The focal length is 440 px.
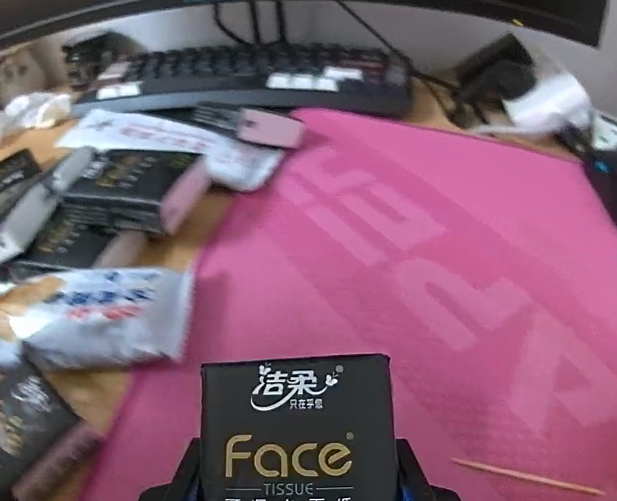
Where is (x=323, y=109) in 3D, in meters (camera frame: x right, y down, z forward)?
(0.012, -0.108, 0.326)

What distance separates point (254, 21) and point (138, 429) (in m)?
0.384

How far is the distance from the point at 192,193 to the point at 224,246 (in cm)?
3.0

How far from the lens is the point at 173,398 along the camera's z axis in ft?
0.484

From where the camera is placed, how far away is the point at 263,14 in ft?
1.274

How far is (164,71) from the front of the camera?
36.7 centimetres

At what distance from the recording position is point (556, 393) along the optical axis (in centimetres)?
14.5

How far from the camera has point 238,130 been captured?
0.251m

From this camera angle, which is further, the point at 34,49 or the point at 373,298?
the point at 34,49

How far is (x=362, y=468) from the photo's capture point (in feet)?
0.296

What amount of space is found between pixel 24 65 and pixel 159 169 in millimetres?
400

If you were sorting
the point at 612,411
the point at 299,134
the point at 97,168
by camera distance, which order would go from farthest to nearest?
the point at 299,134 > the point at 97,168 > the point at 612,411

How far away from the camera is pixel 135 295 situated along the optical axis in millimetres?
166

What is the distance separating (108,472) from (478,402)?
5.24 inches

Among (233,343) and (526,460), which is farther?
(233,343)

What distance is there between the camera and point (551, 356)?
15.8 cm

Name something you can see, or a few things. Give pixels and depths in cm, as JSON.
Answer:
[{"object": "toothpick", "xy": [526, 476], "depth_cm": 12.1}, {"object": "black Face tissue pack", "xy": [296, 486], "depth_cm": 8.8}, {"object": "keyboard", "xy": [255, 74], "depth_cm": 34.3}, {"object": "pink mat", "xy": [479, 298], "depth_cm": 18.3}]

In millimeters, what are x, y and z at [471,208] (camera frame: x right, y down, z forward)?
(89, -25, 234)
